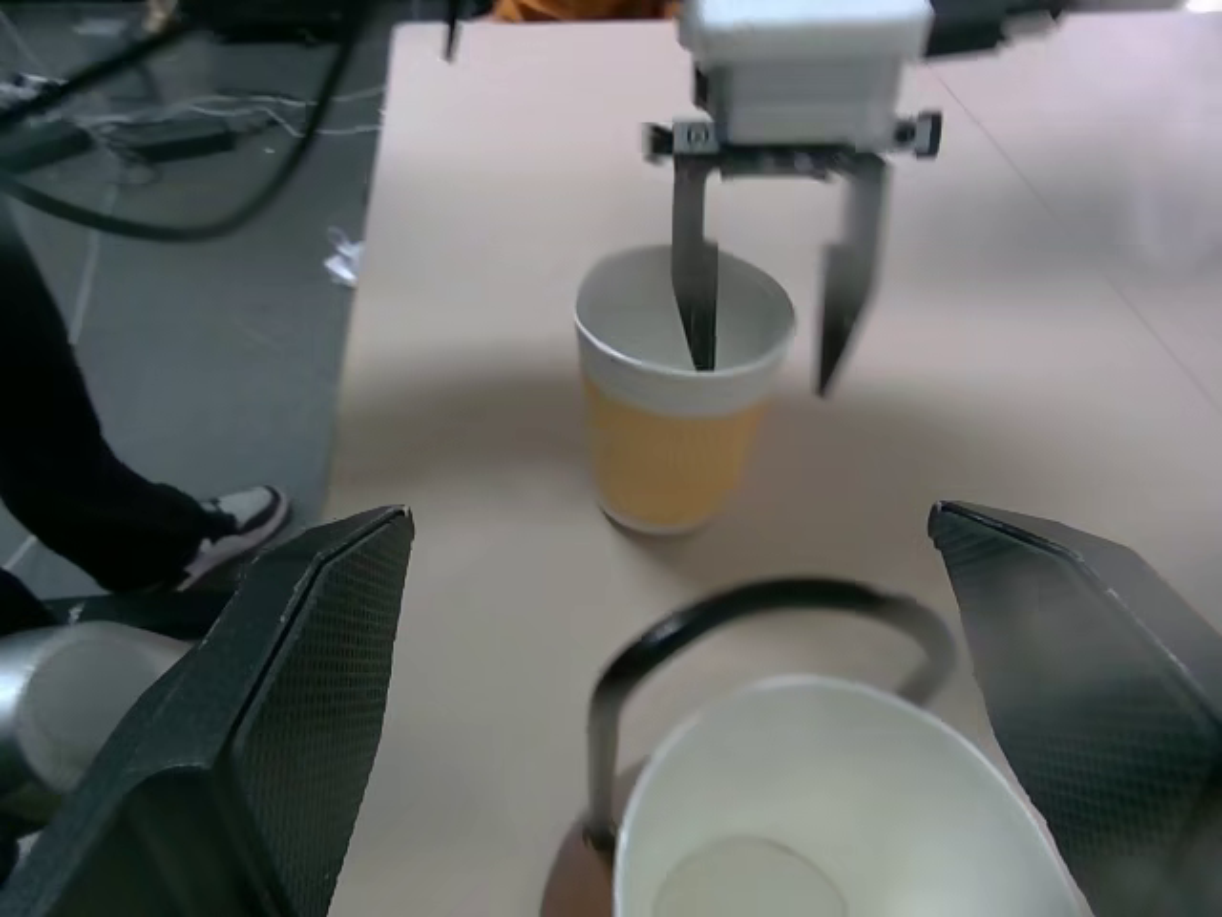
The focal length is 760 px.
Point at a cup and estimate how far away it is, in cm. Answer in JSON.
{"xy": [673, 428], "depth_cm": 24.1}
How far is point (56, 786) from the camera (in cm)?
30.0
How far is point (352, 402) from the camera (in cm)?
33.7
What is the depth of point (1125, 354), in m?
0.366
